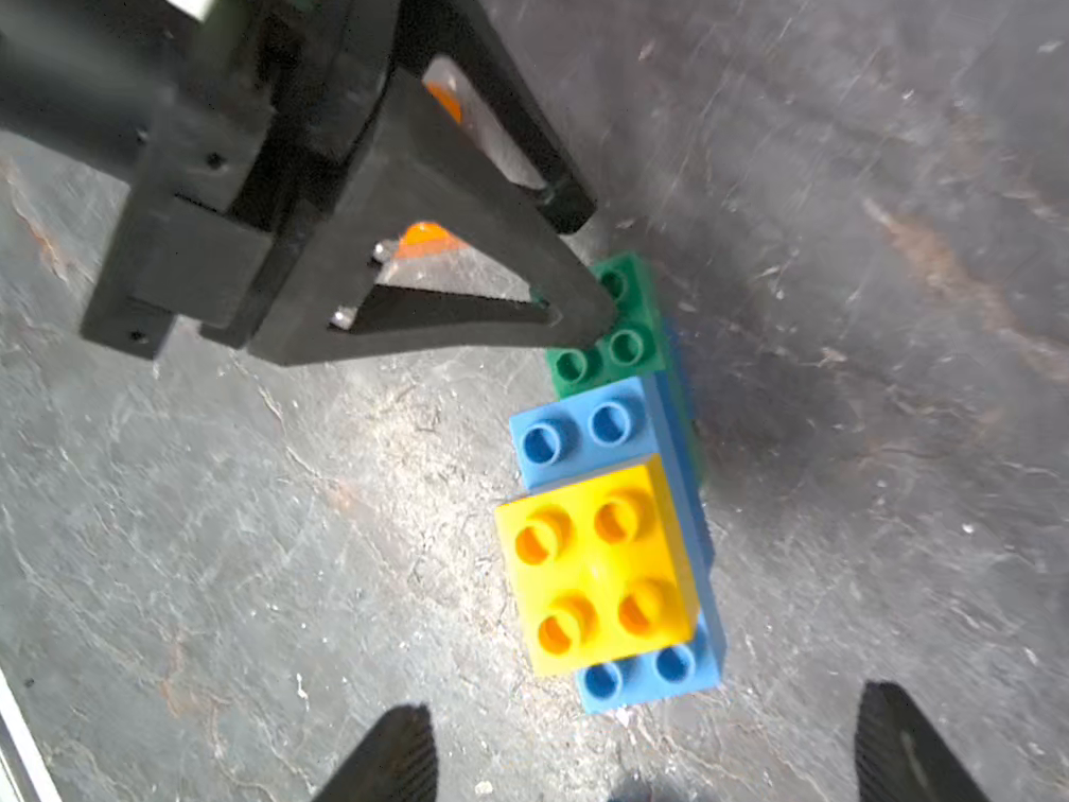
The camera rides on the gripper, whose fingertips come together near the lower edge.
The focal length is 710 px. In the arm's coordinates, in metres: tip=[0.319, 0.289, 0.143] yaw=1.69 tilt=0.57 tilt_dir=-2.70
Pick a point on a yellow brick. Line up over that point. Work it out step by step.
Yellow brick: pixel (598, 555)
Where the gripper would land: (683, 638)
Error right in the picture ≈ -0.017 m
Error up in the picture ≈ 0.016 m
Picture right, in the arm's axes = (cos(yaw), sin(yaw)) = (cos(1.69), sin(1.69)) = (-0.119, 0.993)
Picture up, in the arm's axes = (-sin(yaw), cos(yaw)) = (-0.993, -0.119)
Move = error right × picture right + error up × picture up = -0.017 × (-0.119, 0.993) + 0.016 × (-0.993, -0.119) = (-0.014, -0.019) m
Goal = tip + move = (0.319, 0.289) + (-0.014, -0.019) = (0.305, 0.270) m
Length of the move = √((-0.014)² + (-0.019)²) = 0.024 m
Already lined up (within 0.02 m)? 0.024 ≥ 0.02, so no
